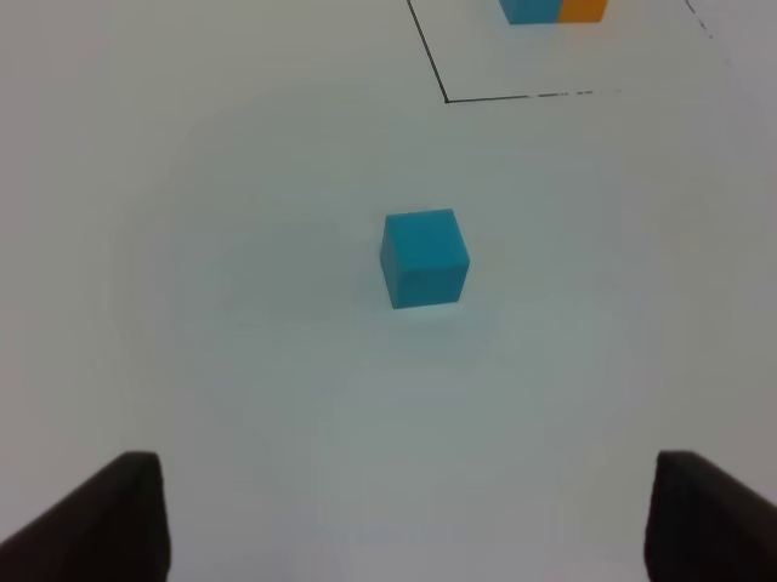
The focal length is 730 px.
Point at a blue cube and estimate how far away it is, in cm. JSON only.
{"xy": [424, 257], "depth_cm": 36.6}
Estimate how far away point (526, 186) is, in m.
0.46
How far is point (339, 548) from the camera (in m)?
0.31
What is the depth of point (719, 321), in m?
0.42
